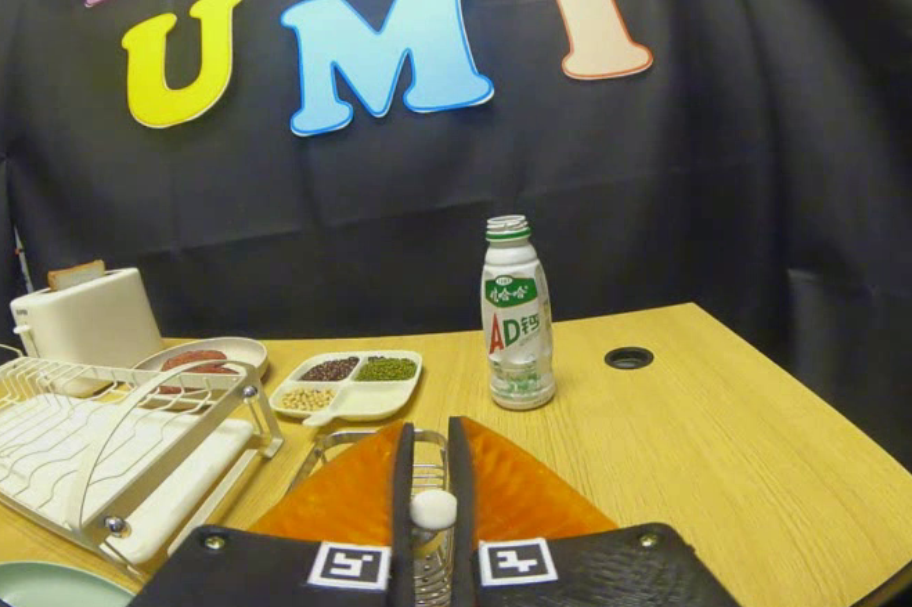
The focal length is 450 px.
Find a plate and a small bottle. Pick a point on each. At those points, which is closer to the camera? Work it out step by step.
Plate: pixel (372, 397), depth ≈ 43.3 cm
Small bottle: pixel (514, 282), depth ≈ 37.2 cm
Compare the depths: 37.2 < 43.3
Answer: small bottle
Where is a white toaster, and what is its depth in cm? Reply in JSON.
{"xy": [83, 324], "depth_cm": 45.0}
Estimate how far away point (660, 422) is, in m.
0.327
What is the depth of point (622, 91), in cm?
67.1
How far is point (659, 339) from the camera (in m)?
0.508
